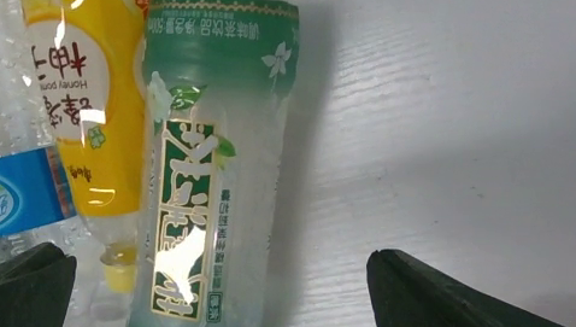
pixel <62, 88> depth estimate ... 22 centimetres
estimated depth of pixel <404, 206> ... 24 centimetres
lens-to-pixel <219, 34> distance ... 19 centimetres
closest to lens, pixel <260, 211> or pixel <56, 169> ... pixel <260, 211>
estimated depth of pixel <204, 257> ... 21 centimetres
depth to pixel <510, 151> ... 22 centimetres
estimated 3D distance, pixel <219, 34> to pixel <56, 169> ... 12 centimetres
